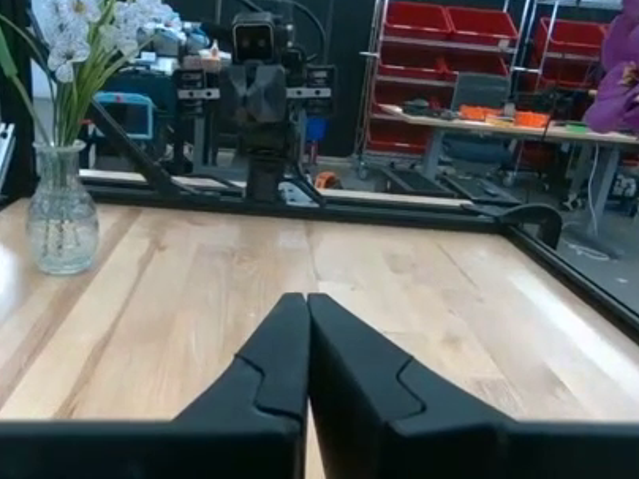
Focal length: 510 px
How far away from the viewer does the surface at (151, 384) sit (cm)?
36.6 centimeters.
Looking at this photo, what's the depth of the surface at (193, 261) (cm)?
57.6 centimeters.
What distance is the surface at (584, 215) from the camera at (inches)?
159.4 inches.
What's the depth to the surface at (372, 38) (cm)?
424.0 centimeters.
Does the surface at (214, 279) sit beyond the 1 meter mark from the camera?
No.
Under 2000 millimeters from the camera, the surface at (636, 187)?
No.
